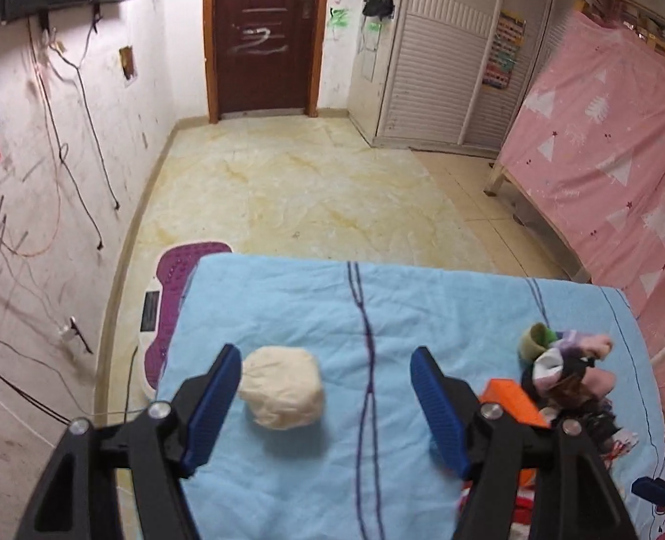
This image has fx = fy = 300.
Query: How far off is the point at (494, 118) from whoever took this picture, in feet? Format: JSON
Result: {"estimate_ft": 6.6}
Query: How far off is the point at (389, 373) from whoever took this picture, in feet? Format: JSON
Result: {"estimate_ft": 0.7}
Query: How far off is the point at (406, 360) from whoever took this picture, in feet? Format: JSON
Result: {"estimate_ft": 0.7}
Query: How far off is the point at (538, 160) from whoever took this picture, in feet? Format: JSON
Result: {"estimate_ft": 4.4}
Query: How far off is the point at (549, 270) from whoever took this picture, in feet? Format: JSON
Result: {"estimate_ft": 4.7}
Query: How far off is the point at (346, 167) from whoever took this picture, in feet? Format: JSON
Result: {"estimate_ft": 5.9}
